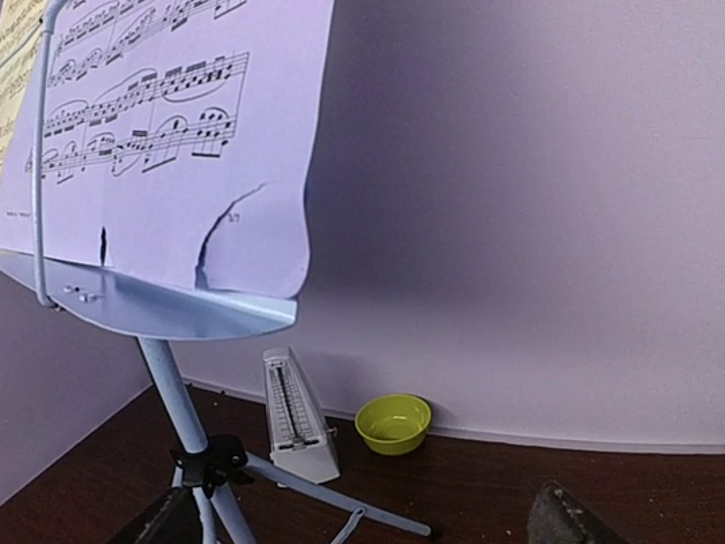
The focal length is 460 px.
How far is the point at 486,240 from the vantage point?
0.57 m

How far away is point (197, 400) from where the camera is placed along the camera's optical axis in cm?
85.1

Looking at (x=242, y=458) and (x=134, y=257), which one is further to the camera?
(x=242, y=458)

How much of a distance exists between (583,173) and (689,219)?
14.5 centimetres

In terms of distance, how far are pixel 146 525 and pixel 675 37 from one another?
58.5 centimetres

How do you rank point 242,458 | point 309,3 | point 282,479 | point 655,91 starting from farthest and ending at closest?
1. point 655,91
2. point 282,479
3. point 242,458
4. point 309,3

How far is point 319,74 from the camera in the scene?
0.328ft

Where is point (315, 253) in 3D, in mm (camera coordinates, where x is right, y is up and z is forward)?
(-71, 28, 683)

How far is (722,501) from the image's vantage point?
417mm

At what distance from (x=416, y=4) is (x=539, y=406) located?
1.864 ft

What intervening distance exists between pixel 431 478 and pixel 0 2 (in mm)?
1110

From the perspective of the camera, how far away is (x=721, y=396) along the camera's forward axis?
0.49 metres

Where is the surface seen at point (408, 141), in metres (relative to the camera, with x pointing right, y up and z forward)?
(0.058, 0.166, 0.564)

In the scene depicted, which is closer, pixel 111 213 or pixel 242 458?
pixel 111 213

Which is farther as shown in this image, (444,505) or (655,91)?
(444,505)

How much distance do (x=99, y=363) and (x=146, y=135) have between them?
0.90m

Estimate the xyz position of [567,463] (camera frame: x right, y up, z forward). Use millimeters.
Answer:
(291, -271, 566)

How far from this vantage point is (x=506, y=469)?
1.913 feet

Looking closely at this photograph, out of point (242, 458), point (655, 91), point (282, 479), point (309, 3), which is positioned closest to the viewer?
point (309, 3)

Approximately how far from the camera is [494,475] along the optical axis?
57.5cm

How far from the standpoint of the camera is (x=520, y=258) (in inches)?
21.89

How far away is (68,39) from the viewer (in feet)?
0.58

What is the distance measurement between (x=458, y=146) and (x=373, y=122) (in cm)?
11.6
